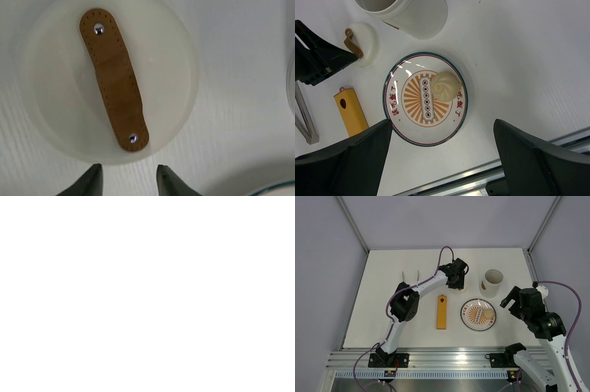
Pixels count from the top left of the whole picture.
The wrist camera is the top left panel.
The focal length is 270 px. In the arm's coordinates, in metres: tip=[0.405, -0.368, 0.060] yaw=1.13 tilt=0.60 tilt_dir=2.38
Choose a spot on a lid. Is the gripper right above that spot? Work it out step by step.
Lid: pixel (64, 106)
Spot straight below the gripper: (119, 145)
Error right in the picture: about -0.036 m
Error up in the picture: about 0.029 m
Picture right, in the arm's axes = (cos(yaw), sin(yaw)) = (cos(1.13), sin(1.13)) = (0.427, 0.904)
Picture up, in the arm's axes = (-sin(yaw), cos(yaw)) = (-0.904, 0.427)
Move = error right * picture right + error up * picture up = -0.036 * (0.427, 0.904) + 0.029 * (-0.904, 0.427) = (-0.042, -0.020) m
Target = tip + move = (0.405, -0.368) + (-0.042, -0.020) = (0.363, -0.388) m
Distance to move = sqrt((-0.042)^2 + (-0.020)^2) = 0.047 m
Lined up (within 0.02 m)? 0.047 >= 0.02, so no
